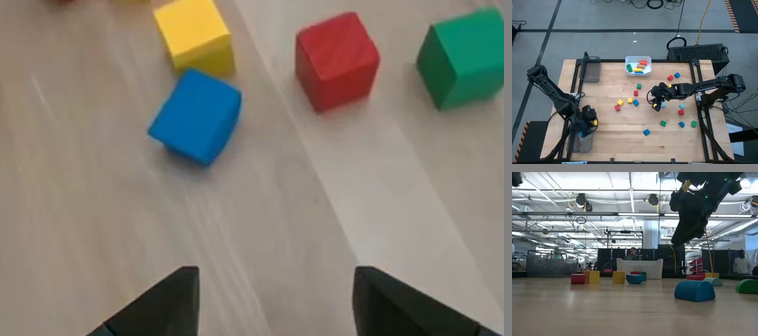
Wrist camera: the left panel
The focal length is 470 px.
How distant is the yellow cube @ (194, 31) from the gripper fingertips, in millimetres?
The fingertips are 153 mm from the yellow cube @ (194, 31).

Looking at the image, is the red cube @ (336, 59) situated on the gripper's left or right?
right

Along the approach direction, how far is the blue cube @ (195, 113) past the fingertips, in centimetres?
Something like 12.1 cm.

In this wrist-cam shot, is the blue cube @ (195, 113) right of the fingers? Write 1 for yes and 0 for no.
0

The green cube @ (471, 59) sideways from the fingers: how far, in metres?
Best guess: 0.093 m to the right.

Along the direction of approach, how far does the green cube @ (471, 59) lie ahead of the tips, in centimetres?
Still 11.2 cm.

